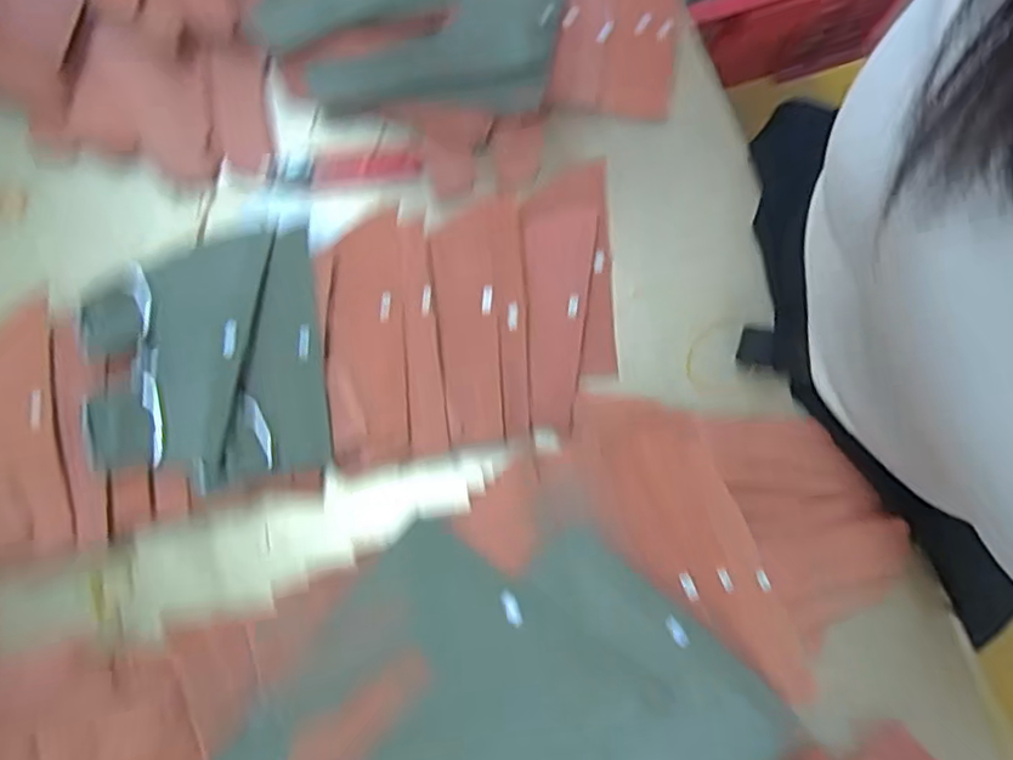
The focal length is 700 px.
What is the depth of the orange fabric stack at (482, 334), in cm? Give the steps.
Edges: (325, 340), (611, 293)
Actual size ≈ 17.7 cm
Apparent size = √((611 - 325)² + (340 - 293)²) = 290 px
Distance = focal length × actual size / apparent size = 700 × 17.7 / 290 = 42.7 cm
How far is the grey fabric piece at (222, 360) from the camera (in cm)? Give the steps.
Edges: (207, 241), (205, 494)
Actual size ≈ 14.4 cm
Apparent size = √((207 - 205)² + (494 - 241)²) = 253 px
Distance = focal length × actual size / apparent size = 700 × 14.4 / 253 = 39.8 cm
